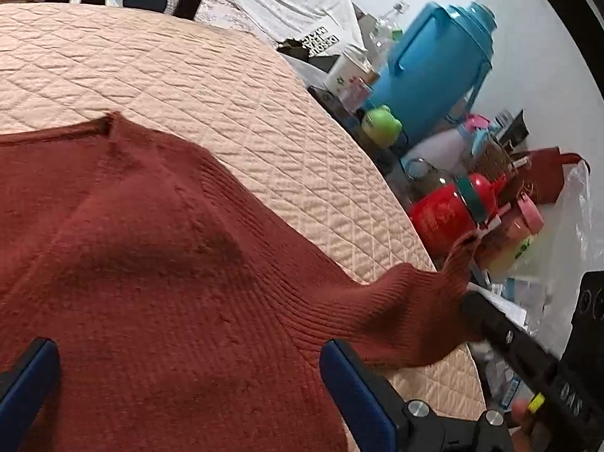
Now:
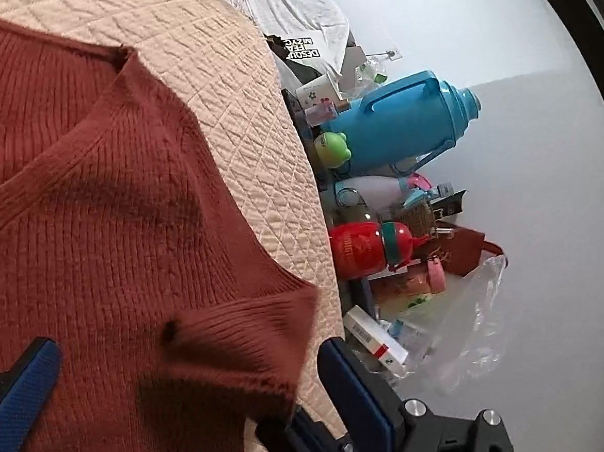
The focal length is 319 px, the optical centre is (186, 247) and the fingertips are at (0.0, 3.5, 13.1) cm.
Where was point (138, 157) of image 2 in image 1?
[149, 216]
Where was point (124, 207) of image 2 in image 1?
[149, 270]
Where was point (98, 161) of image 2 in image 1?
[106, 234]
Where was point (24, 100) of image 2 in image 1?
[24, 200]
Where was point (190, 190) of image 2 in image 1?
[218, 230]
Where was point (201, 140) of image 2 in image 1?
[222, 173]
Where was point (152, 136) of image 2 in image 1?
[162, 189]
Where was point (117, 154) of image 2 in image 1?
[126, 221]
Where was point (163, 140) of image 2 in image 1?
[175, 189]
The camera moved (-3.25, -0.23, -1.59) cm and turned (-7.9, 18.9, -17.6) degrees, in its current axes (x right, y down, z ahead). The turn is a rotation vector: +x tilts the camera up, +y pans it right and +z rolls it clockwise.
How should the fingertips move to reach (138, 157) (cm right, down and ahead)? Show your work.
Match in image 1: (149, 216)
Lens distortion: small
Without the rotation = (149, 216) rotated by (7.9, -18.9, 17.6) degrees = (53, 137)
Parallax in x = 53 - 138 = -85 px
Pixels from centre = 53 - 186 = -133 px
Depth = (focal length * move right - pixels from centre * move ahead) / parallax = (319 * (-3.25) - (-133) * (-1.59)) / (-85) = (-1036.75 - 211.47) / (-85) = -1248.22 / (-85) = 14.7 cm
Right of the camera: about -2.3 cm
Down from the camera: about -4.3 cm
From the fingertips = (right, down, depth) - fingertips = (-2.3, -4.3, 14.7) - (0.0, 3.5, 13.1) = (-2.3, -7.8, 1.6) cm
Would the fingertips close on that exact spot? no
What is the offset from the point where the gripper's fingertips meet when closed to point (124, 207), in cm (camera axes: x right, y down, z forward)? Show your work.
Match in image 1: (149, 270)
Lens distortion: small
Without the rotation = (149, 270) rotated by (7.9, -18.9, 17.6) degrees = (36, 195)
Parallax in x = 36 - 124 = -88 px
Pixels from centre = 36 - 186 = -150 px
Depth = (focal length * move right - pixels from centre * move ahead) / parallax = (319 * (-3.25) - (-150) * (-1.59)) / (-88) = (-1036.75 - 238.5) / (-88) = -1275.25 / (-88) = 14.5 cm
Right of the camera = (x - centre x) * depth / focal length = (124 - 186) * 14.5 / 319 = -2.8 cm
Down from the camera = (y - centre y) * depth / focal length = (207 - 247) * 14.5 / 319 = -1.8 cm
From the fingertips = (right, down, depth) - fingertips = (-2.8, -1.8, 14.5) - (0.0, 3.5, 13.1) = (-2.8, -5.3, 1.4) cm
Would the fingertips close on that exact spot? no
